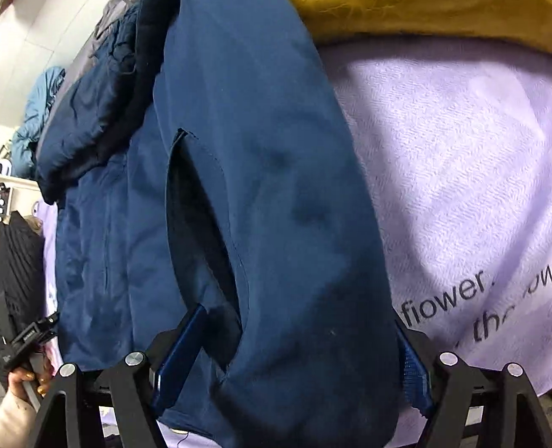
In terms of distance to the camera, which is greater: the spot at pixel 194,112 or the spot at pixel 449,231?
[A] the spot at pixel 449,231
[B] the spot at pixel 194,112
[B]
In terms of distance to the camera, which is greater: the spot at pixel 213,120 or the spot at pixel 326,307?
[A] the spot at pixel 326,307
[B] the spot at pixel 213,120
[B]
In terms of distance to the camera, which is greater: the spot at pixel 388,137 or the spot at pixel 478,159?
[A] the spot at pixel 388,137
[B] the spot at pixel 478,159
[A]
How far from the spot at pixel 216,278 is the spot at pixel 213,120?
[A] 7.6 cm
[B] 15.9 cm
[A]
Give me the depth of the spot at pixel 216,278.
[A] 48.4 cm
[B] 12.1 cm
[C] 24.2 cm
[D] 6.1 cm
[B]
